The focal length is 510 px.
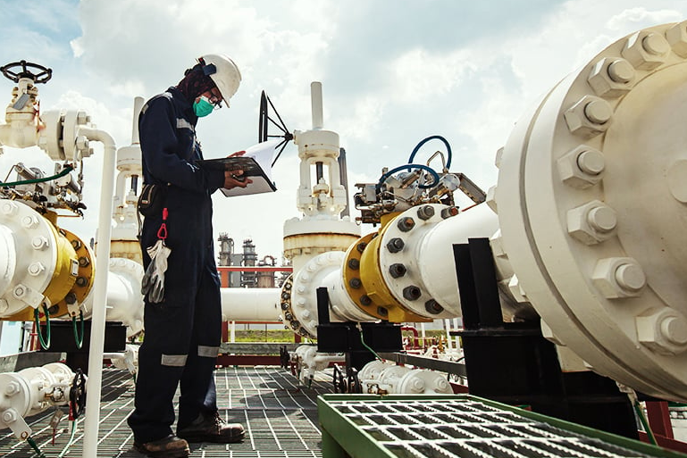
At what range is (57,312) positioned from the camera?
2.90 meters

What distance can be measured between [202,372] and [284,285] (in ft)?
12.2

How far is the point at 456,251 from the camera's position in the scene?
161 cm

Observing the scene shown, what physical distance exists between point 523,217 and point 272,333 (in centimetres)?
2303

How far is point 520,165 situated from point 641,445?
58cm

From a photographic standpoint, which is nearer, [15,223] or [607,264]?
[607,264]

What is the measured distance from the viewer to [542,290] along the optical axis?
3.42 feet

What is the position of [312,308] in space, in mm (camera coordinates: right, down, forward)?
(-306, 783, 5014)

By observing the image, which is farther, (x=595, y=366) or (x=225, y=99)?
(x=225, y=99)

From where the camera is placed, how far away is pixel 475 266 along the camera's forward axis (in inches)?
60.4

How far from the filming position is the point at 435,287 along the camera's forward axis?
2.28m

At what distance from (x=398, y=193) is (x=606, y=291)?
7.53 feet

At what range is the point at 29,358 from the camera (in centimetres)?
355

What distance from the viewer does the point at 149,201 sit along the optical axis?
2226 mm

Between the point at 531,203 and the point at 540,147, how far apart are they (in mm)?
114

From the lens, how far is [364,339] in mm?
3845

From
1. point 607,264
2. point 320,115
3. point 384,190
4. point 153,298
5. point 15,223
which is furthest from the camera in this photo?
point 320,115

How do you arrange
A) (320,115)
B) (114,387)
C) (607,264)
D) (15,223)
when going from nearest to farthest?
(607,264) → (15,223) → (114,387) → (320,115)

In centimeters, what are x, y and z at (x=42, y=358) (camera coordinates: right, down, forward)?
(-215, 93, 370)

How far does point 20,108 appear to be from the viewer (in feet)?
6.71

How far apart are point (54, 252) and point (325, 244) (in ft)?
12.7

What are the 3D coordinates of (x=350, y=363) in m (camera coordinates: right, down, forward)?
(0.06, 1.04, 3.91)

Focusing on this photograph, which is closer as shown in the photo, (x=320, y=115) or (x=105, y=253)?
(x=105, y=253)
